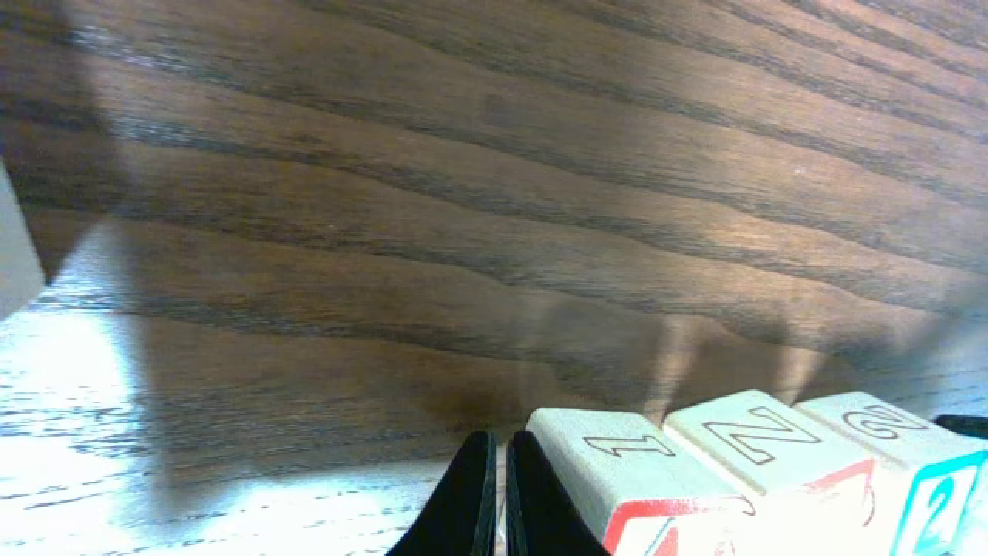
the white block at 791,462 left-right relation to gripper	Right
the white block at 791,462 distance from viewpoint	3.9 in
